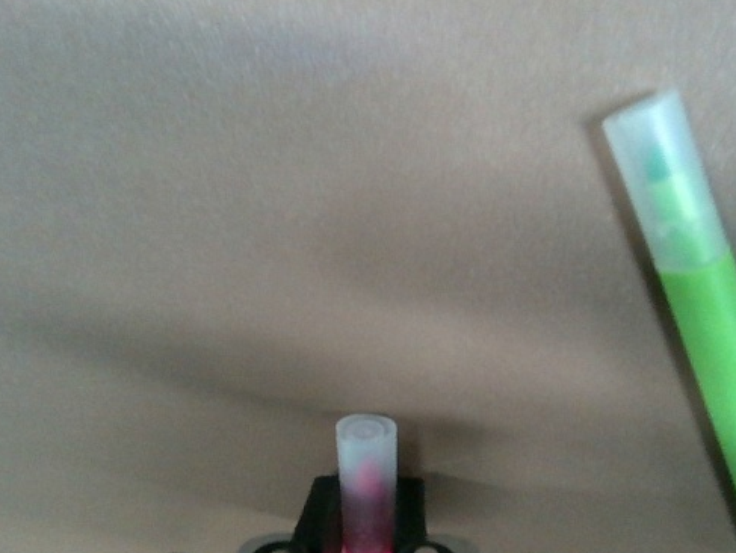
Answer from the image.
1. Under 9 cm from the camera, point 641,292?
No
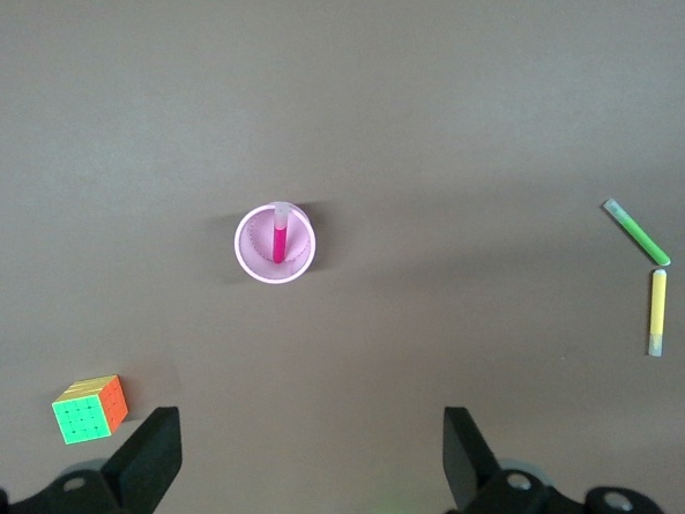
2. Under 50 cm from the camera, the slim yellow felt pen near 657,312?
No
